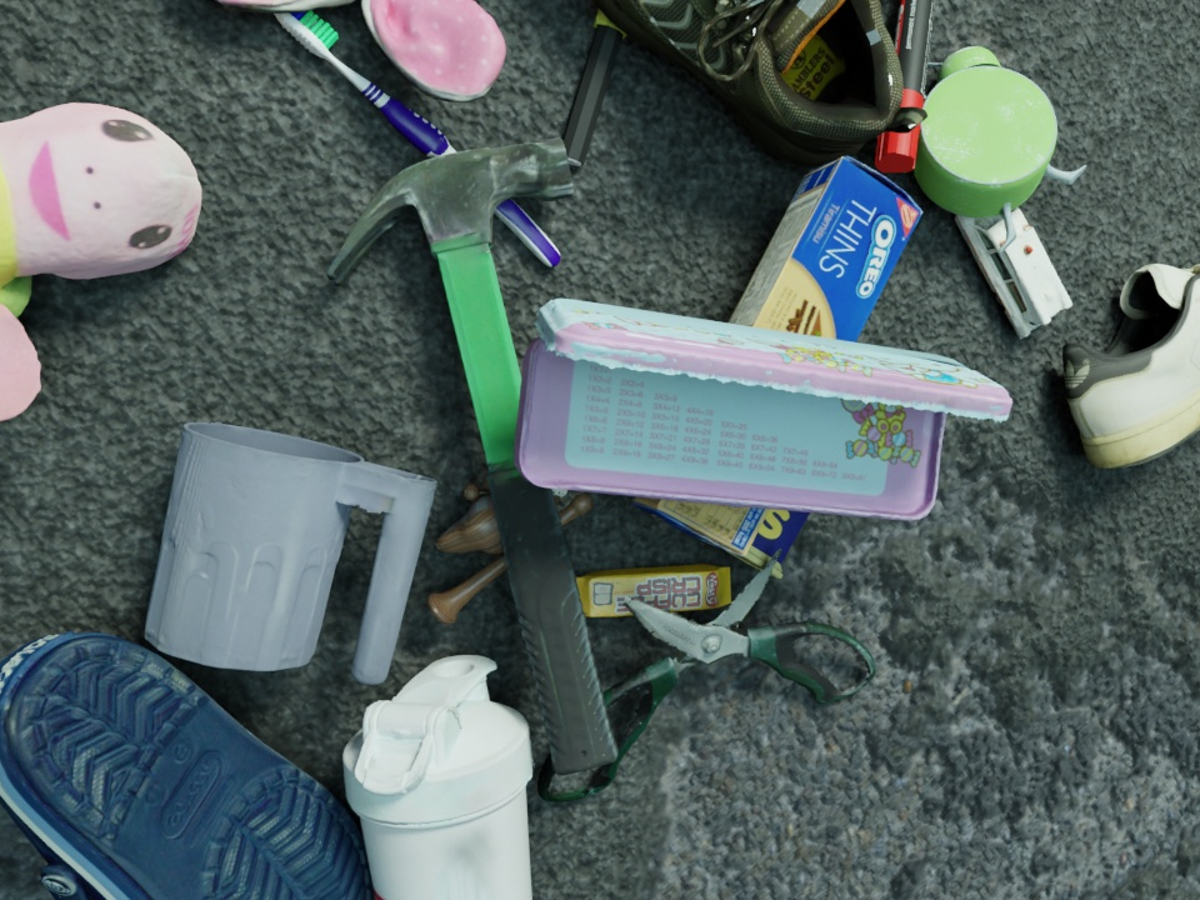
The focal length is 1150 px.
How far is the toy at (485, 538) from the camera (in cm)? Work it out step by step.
Edges: (435, 617), (586, 493)
True span across the view ≈ 10.5 cm
Span in the image = sqrt((586 - 435)^2 + (617 - 493)^2) = 195 px
Depth = focal length * true span / span in the image = 1150 * 10.5 / 195 = 61.9 cm
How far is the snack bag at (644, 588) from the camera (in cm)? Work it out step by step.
Edges: (579, 596), (731, 585)
True span across the view ≈ 8.8 cm
Span in the image = sqrt((731 - 579)^2 + (596 - 585)^2) = 152 px
Depth = focal length * true span / span in the image = 1150 * 8.8 / 152 = 66.6 cm
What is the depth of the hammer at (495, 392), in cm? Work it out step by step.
Edges: (514, 143), (563, 774)
True span across the view ≈ 32.3 cm
Span in the image = sqrt((563 - 514)^2 + (774 - 143)^2) = 633 px
Depth = focal length * true span / span in the image = 1150 * 32.3 / 633 = 58.7 cm
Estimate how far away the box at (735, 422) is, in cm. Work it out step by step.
Edges: (522, 369), (1010, 413)
True span across the view ≈ 22.1 cm
Span in the image = sqrt((1010 - 522)^2 + (413 - 369)^2) = 490 px
Depth = focal length * true span / span in the image = 1150 * 22.1 / 490 = 51.9 cm
